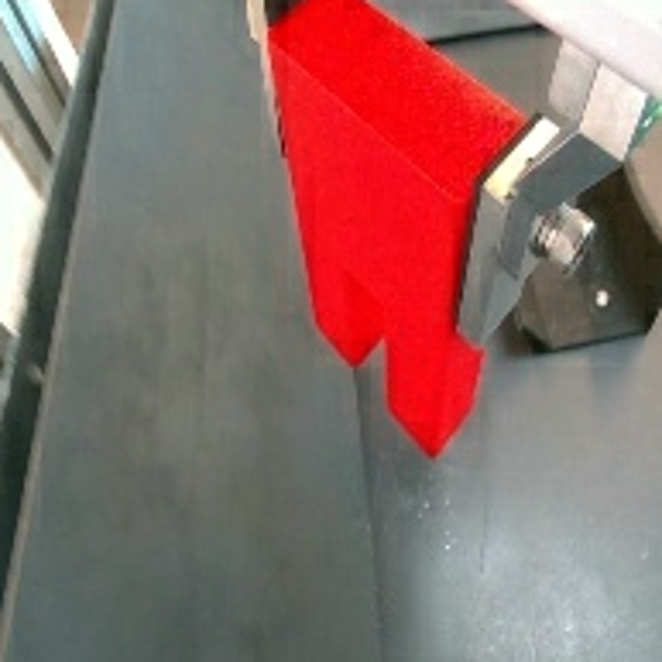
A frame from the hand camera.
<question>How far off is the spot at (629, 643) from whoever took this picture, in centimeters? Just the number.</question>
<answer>31.2</answer>
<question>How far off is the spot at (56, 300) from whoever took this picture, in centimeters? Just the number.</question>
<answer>30.2</answer>
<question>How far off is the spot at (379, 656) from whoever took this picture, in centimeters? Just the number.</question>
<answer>31.9</answer>
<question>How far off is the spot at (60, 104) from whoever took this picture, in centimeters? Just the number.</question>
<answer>39.7</answer>
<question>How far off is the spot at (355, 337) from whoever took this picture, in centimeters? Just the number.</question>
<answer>20.3</answer>
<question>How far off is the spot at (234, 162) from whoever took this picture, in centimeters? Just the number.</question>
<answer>40.6</answer>
